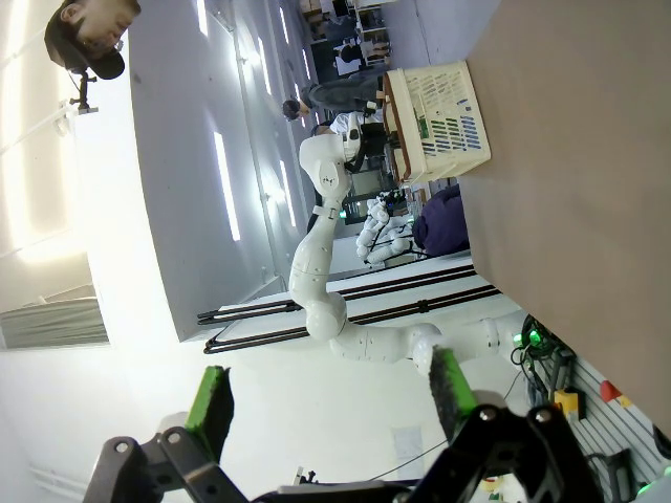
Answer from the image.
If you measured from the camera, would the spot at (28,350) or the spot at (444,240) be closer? The spot at (444,240) is closer.
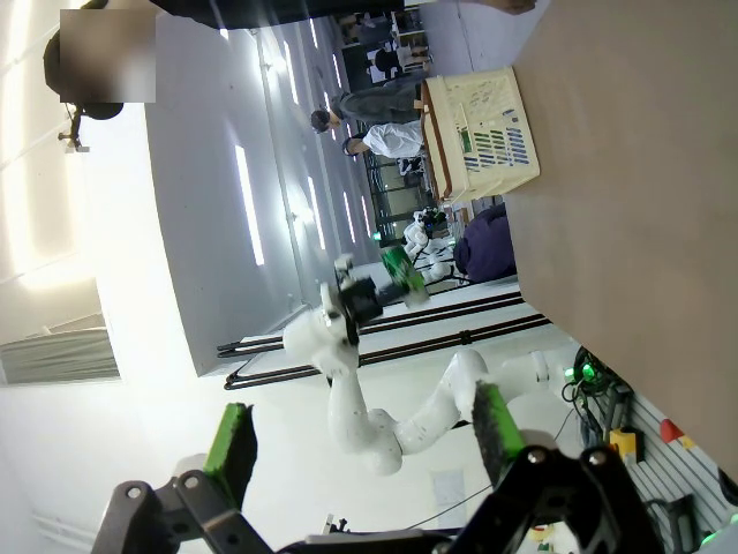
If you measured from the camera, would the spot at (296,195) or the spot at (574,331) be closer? The spot at (574,331) is closer.
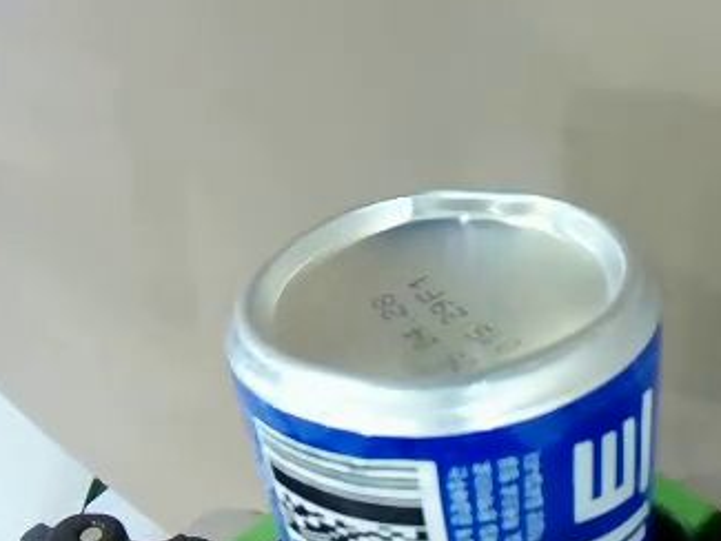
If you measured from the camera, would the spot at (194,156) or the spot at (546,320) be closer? The spot at (546,320) is closer.
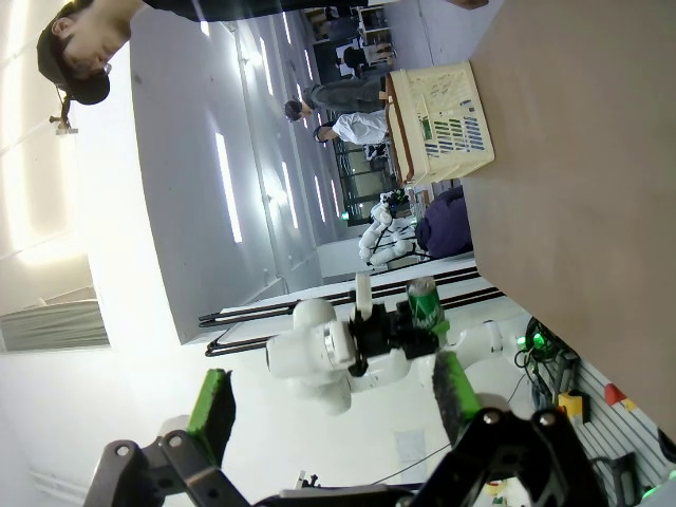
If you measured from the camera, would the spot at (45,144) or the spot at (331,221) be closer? The spot at (45,144) is closer.
